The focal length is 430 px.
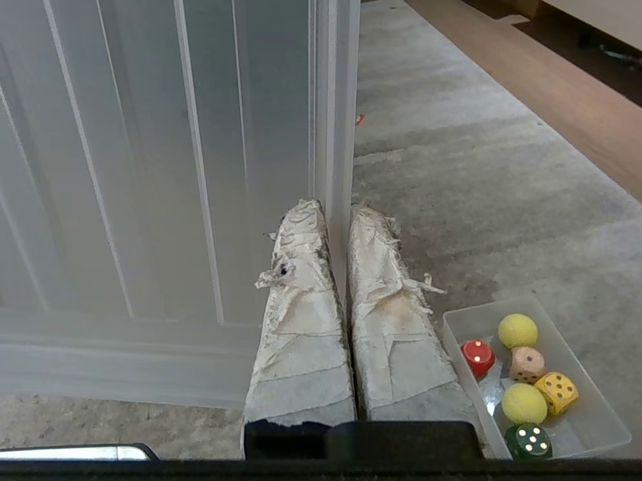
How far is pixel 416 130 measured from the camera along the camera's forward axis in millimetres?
1325

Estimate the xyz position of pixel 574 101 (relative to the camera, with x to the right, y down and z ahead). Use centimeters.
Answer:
(79.2, -43.4, 139.2)

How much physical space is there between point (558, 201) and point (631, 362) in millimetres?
425

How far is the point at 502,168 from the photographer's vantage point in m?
1.173

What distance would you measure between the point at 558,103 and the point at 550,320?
908 mm

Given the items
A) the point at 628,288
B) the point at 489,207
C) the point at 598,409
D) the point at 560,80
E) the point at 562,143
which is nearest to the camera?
the point at 598,409

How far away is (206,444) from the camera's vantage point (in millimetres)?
711

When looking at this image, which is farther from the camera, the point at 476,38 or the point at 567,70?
the point at 476,38

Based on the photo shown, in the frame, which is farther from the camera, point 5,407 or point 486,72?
point 486,72

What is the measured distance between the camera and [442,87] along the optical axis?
4.928 feet

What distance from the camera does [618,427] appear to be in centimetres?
64.5

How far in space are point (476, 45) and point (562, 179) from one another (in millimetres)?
835

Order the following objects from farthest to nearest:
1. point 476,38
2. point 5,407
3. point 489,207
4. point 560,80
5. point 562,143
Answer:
1. point 476,38
2. point 560,80
3. point 562,143
4. point 489,207
5. point 5,407

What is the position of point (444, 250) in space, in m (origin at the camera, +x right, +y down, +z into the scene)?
(0.274, 0.022, 0.984)

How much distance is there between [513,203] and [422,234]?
0.252m

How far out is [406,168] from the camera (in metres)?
1.195

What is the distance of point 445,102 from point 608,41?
0.722 m

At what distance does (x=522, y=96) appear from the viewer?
4.697 ft

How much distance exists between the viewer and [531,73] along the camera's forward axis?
1.532 meters

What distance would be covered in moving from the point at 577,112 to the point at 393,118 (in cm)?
55.1

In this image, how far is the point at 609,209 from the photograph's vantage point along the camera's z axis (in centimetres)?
104.9

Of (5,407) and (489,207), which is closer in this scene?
(5,407)

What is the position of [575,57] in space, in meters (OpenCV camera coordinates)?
(0.904, -0.651, 1.584)
